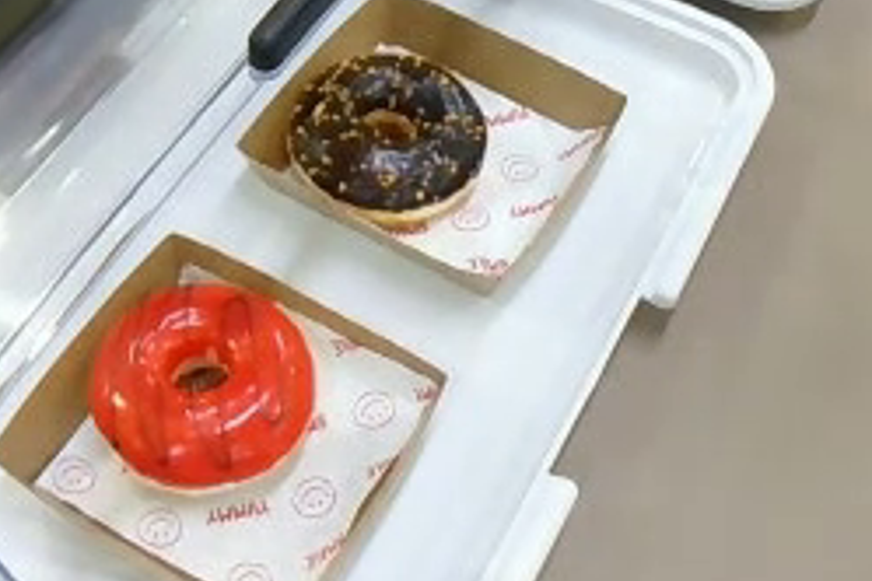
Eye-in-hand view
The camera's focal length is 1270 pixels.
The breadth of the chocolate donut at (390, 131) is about 3.6 inches.
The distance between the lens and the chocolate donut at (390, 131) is 23.3 inches.
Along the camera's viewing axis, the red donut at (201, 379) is 19.9 inches out.
